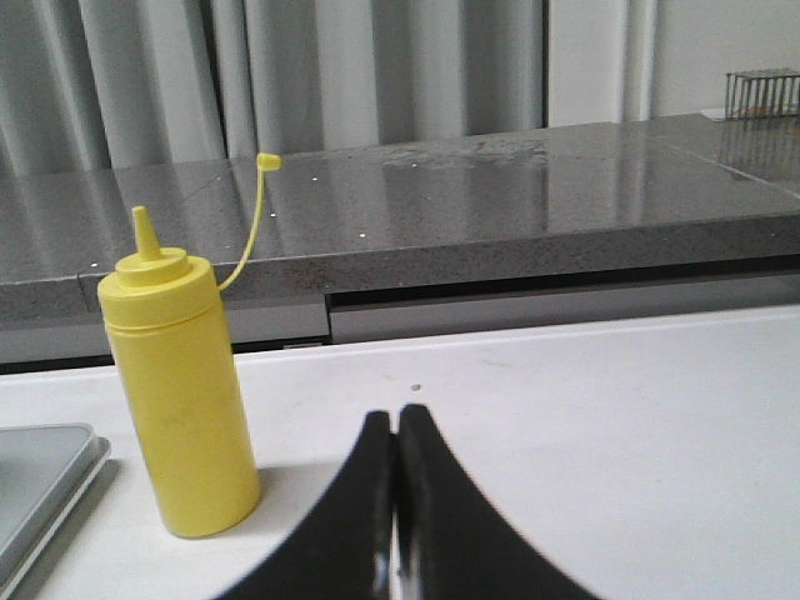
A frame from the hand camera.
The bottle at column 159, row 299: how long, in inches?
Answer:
Best guess, 7.8 inches.
